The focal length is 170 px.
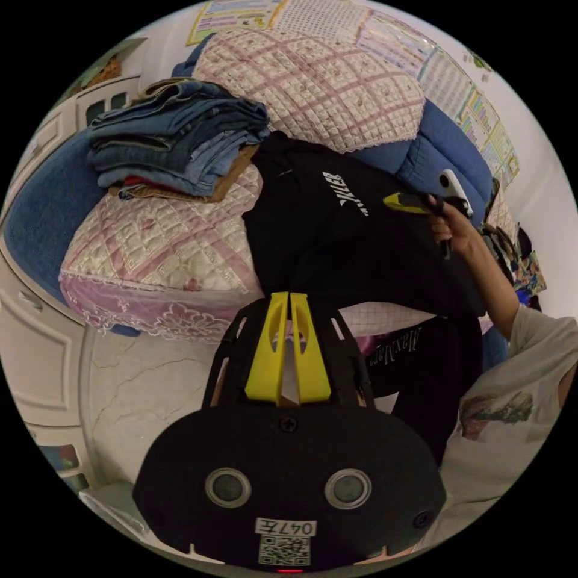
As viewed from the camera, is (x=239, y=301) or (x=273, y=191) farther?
(x=273, y=191)

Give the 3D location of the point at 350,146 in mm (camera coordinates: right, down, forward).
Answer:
(382, -959, 809)

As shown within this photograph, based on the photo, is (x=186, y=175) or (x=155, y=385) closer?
(x=186, y=175)

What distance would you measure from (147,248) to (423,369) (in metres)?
0.925

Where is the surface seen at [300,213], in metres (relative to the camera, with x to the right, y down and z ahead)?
(0.028, -0.258, 0.503)

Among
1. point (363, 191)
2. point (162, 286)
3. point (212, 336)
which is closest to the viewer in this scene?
point (162, 286)

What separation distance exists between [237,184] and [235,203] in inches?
5.03

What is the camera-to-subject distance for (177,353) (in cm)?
103.4

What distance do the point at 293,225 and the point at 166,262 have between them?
1.195 feet

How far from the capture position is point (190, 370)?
1.018 metres

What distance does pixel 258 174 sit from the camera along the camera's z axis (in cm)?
58.0

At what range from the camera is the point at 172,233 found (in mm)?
385

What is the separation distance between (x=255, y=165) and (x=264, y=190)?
0.225 metres

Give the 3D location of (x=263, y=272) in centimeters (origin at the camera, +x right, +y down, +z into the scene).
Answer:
(-6.7, -5.3, 39.6)

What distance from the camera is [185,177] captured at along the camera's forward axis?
0.368 meters

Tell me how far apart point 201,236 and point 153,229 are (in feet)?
0.533

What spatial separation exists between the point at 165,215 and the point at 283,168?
1.630ft

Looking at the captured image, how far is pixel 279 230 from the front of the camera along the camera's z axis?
45.2 centimetres

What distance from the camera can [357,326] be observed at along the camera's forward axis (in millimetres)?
419

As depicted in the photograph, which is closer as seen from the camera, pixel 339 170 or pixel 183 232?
pixel 183 232

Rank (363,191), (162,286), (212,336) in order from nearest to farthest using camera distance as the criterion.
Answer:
(162,286) → (212,336) → (363,191)

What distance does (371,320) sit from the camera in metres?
0.433

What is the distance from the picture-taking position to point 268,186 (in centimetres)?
54.0
